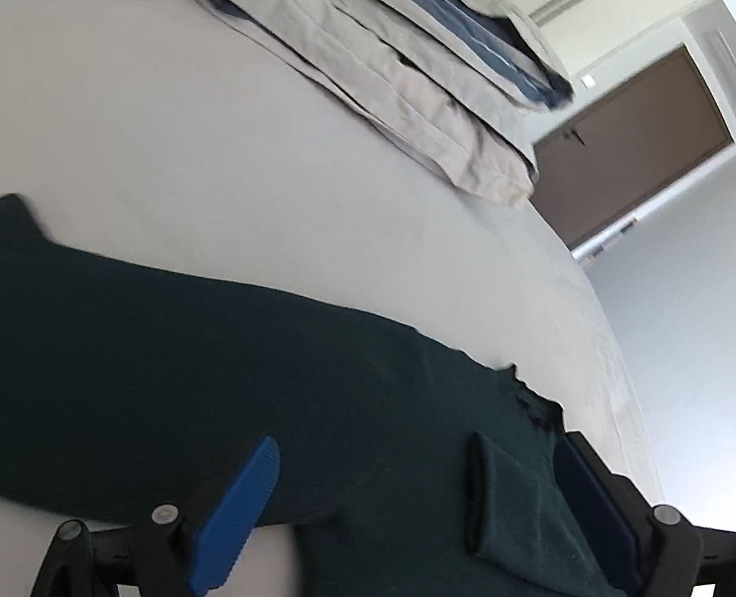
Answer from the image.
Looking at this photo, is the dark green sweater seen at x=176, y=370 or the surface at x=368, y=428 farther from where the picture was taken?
surface at x=368, y=428
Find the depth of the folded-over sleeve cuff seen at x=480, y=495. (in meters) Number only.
0.254
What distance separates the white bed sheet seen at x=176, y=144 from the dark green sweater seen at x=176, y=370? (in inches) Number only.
7.8
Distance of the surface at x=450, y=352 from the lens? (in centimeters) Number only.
34.6
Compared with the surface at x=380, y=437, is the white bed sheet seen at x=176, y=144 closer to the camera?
No
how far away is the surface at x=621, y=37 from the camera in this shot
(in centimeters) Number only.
146.4
